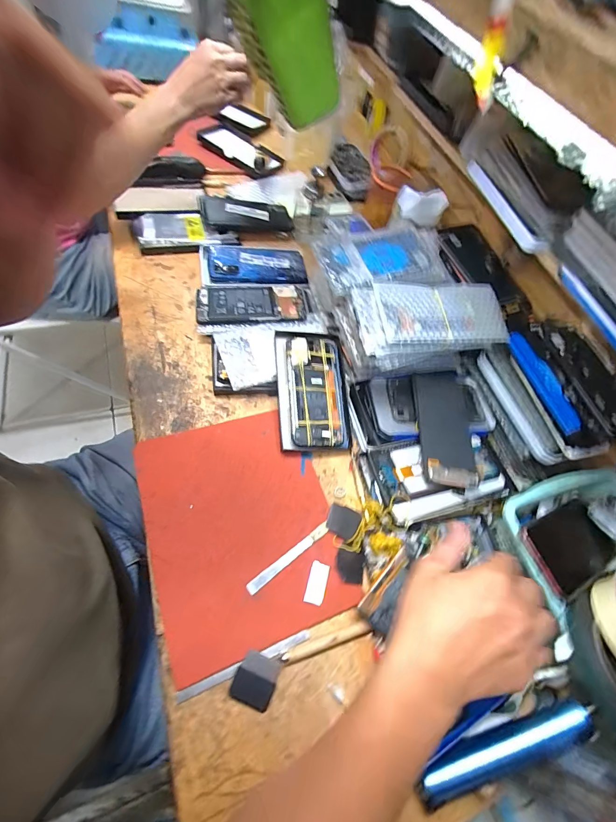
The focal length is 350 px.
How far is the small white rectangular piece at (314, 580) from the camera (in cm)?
38.1
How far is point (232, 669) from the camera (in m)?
0.332
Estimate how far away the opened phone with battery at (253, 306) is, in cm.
53.0
